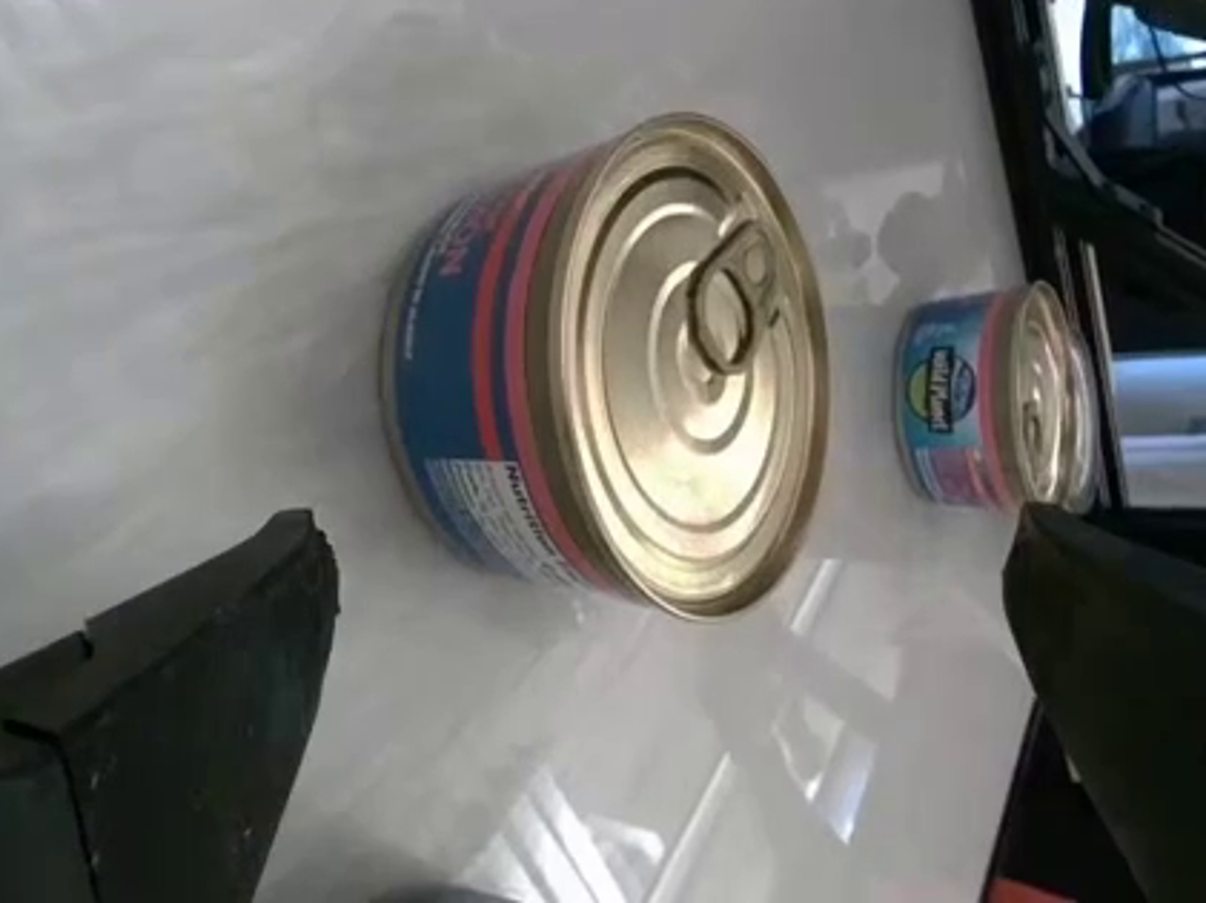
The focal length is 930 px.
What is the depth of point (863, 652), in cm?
32.2
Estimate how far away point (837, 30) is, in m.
0.320
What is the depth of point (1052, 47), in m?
0.471
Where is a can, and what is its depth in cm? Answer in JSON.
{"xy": [611, 374], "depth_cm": 14.1}
